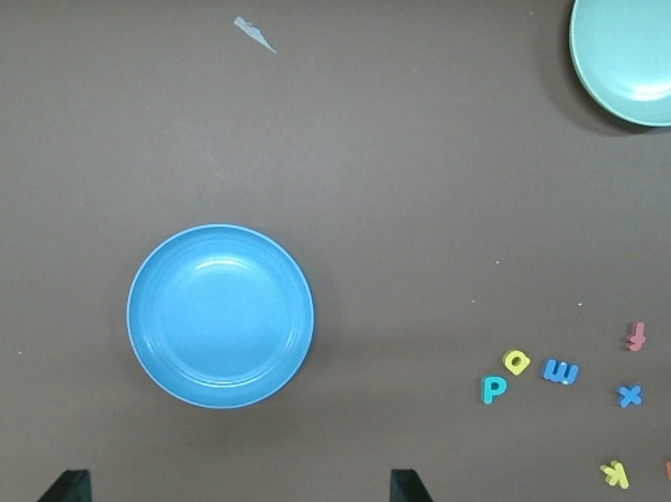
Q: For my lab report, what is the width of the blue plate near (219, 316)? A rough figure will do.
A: ~20 centimetres
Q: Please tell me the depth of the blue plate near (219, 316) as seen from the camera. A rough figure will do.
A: ~55 centimetres
